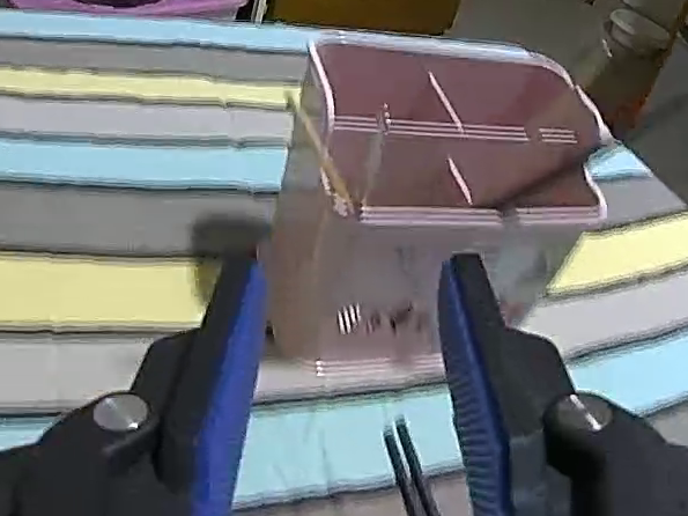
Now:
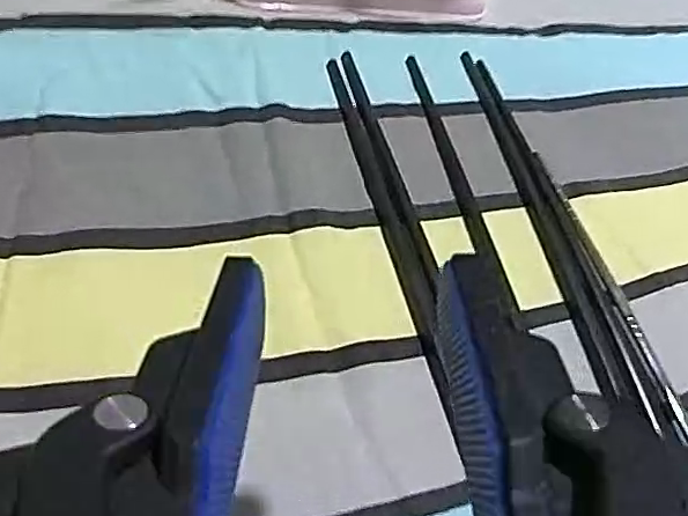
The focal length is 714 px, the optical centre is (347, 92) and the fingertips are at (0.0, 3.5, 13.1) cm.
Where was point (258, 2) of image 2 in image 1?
[318, 365]
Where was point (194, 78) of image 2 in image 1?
[269, 463]
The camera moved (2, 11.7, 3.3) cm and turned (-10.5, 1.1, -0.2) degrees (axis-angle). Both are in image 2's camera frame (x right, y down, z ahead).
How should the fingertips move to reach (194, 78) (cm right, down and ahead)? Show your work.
Match in image 1: (269, 463)
Lens distortion: too large to triangulate
Depth by eye ≈ 28.0 cm
Right of the camera = (x - centre x) · depth / focal length = (194 - 347) · 28.0 / 714 = -6.0 cm
Down from the camera = (y - centre y) · depth / focal length = (78 - 92) · 28.0 / 714 = -0.5 cm
Offset = (right, down, depth) - fingertips = (-6.0, -0.5, 28.0) - (0.0, 3.5, 13.1) = (-6.0, -4.0, 14.9) cm
Is that point where the fingertips would close? no
